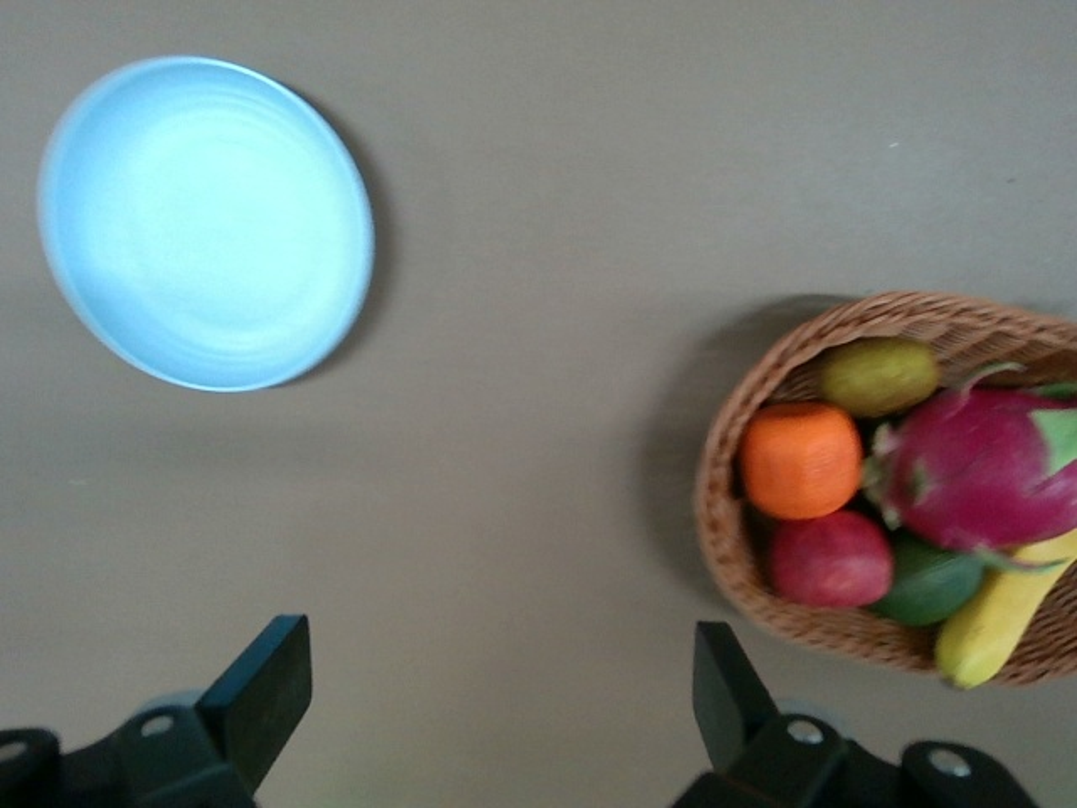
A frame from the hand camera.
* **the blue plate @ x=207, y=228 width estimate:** 201 millimeters
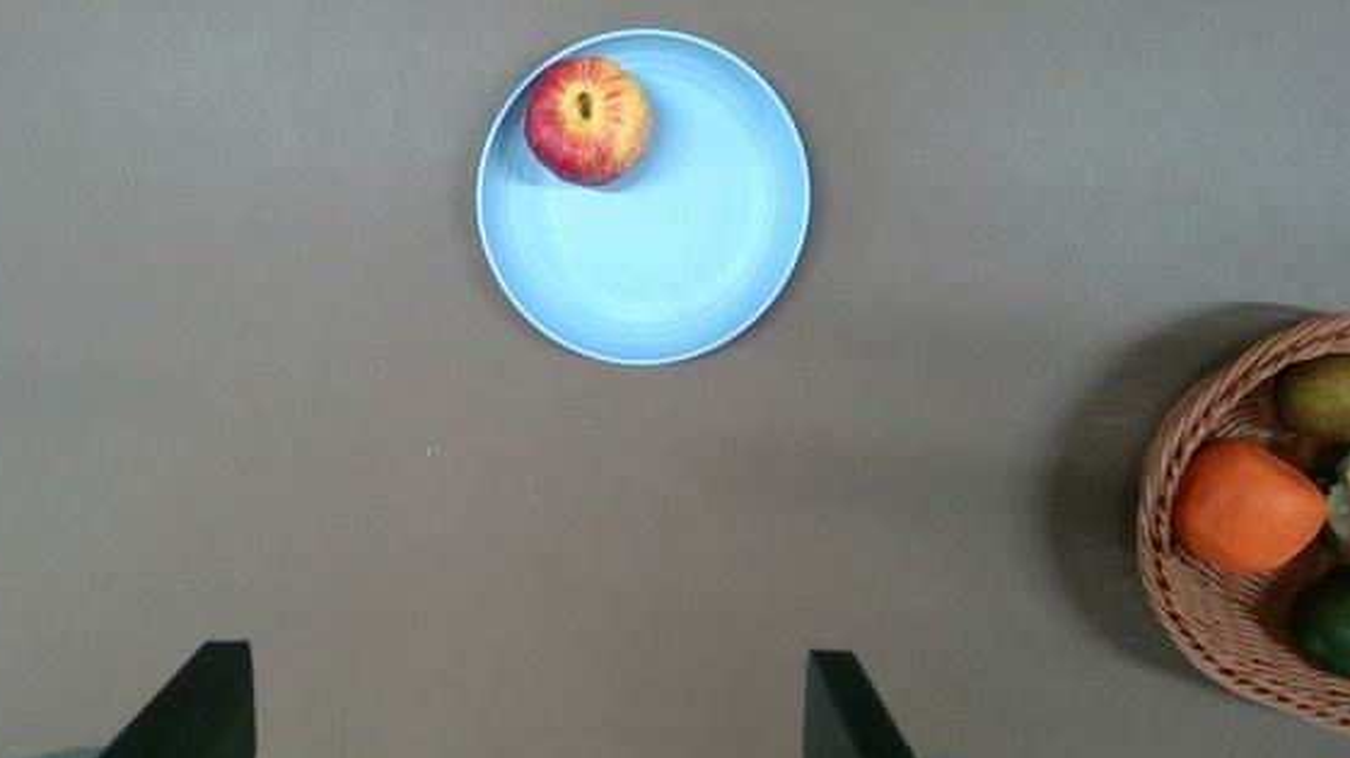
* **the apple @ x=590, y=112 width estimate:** 70 millimeters
